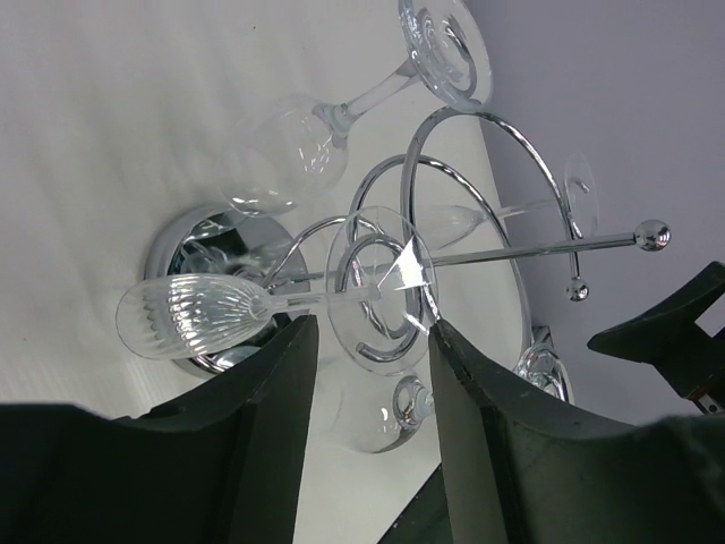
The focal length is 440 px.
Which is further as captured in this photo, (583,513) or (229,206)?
(229,206)

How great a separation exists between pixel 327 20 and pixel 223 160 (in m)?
0.239

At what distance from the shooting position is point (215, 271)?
34.7 centimetres

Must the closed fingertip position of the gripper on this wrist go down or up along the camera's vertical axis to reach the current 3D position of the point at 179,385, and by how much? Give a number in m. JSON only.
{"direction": "down", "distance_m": 0.066}

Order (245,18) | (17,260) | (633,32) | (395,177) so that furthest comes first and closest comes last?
(633,32) → (395,177) → (245,18) → (17,260)

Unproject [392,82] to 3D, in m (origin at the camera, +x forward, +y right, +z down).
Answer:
(0.238, 0.013, -0.103)

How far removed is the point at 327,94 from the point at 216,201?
7.75 inches

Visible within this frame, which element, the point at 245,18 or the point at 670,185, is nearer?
the point at 245,18

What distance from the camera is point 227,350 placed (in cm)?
34.9

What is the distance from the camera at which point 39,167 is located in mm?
281

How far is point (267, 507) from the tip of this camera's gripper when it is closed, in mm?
73

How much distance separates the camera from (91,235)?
29.9 cm

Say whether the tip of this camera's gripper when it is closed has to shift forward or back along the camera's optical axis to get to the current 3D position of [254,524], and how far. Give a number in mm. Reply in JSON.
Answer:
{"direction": "back", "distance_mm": 72}

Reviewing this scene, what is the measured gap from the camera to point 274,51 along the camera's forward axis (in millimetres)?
438

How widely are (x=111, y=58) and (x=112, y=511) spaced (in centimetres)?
37.1

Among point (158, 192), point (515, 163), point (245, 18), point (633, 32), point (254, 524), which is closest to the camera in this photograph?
point (254, 524)

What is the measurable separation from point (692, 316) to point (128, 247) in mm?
442

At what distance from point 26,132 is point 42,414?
0.327m

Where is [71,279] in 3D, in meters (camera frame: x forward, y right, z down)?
(0.287, -0.194, 0.004)

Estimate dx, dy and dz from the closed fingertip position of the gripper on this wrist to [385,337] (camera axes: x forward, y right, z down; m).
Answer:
(0.015, 0.006, 0.005)

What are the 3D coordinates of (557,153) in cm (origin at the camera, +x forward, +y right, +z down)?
(75.9, 32.7, -20.5)

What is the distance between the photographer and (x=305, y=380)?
125mm

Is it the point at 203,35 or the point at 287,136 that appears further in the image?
the point at 203,35

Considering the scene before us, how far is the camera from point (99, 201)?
30.5cm

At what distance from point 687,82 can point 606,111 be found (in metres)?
0.106

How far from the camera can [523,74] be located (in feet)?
2.474

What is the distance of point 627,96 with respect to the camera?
2.206ft
